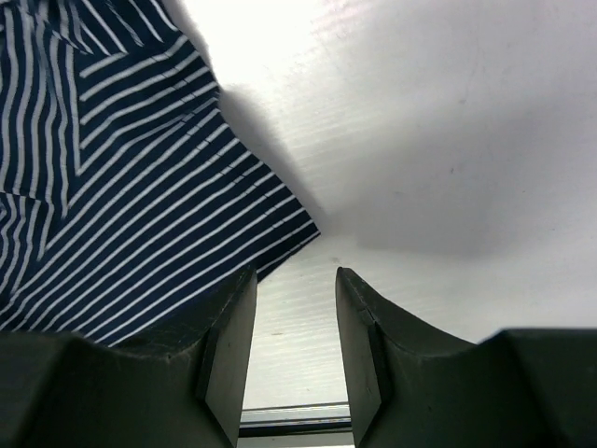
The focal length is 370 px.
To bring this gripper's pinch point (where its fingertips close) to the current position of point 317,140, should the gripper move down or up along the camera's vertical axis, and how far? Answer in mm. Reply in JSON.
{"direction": "up", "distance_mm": 51}

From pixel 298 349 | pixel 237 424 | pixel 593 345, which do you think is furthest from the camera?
pixel 298 349

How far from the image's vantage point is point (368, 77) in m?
0.129

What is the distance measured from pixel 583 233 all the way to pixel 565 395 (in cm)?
13.9

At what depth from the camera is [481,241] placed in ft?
0.487

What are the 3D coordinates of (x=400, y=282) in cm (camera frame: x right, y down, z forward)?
(4.7, 2.7, 16.4)

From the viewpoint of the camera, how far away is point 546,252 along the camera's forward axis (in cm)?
14.5

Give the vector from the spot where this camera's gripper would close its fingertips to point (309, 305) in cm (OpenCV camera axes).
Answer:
(0.9, 2.2, 3.1)

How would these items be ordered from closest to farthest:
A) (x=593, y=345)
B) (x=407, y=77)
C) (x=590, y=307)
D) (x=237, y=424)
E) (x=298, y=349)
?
1. (x=593, y=345)
2. (x=237, y=424)
3. (x=407, y=77)
4. (x=590, y=307)
5. (x=298, y=349)

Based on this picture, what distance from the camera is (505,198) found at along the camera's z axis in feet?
0.455

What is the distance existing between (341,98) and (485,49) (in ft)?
0.161

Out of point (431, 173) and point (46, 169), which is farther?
point (46, 169)

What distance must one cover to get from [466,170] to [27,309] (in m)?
0.248

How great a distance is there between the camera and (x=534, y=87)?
121 mm

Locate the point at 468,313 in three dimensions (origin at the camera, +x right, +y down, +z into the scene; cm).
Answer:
(7.8, 4.1, 16.4)

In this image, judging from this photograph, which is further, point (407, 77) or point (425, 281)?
point (425, 281)

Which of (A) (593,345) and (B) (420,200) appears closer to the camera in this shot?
(A) (593,345)

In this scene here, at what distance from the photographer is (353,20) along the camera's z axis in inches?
4.82

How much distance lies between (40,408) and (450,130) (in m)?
0.136

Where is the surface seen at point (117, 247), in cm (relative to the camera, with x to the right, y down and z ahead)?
(-8.9, 1.2, 18.2)

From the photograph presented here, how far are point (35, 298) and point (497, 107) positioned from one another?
251 mm

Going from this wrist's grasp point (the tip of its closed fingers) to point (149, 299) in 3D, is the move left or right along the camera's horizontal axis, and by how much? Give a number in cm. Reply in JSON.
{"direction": "left", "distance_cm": 7.4}

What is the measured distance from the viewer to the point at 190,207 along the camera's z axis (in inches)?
6.42

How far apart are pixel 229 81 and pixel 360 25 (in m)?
0.051

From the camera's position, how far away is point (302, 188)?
0.154 metres

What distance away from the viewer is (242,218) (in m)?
0.160

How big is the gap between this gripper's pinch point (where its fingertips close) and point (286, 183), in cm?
3.5
